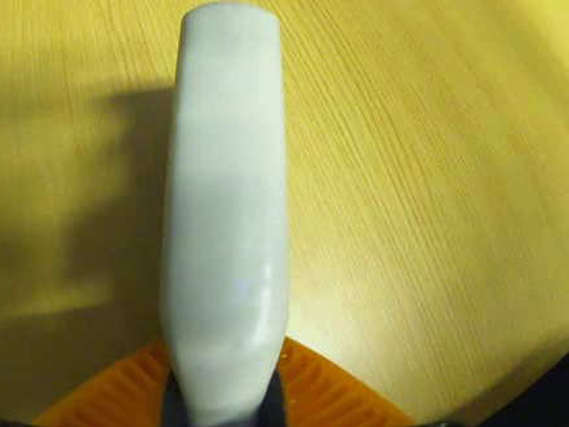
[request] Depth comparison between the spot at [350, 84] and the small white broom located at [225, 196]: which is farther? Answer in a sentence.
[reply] I think the spot at [350, 84].
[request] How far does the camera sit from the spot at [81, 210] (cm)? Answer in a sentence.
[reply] It's about 17.1 cm away.
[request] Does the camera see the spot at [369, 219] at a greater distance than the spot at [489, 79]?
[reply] no
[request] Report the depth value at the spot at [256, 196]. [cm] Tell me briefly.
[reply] Around 10.6 cm.
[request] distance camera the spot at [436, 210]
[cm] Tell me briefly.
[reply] About 22.5 cm.
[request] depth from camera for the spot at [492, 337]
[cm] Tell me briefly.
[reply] 22.1 cm or so.
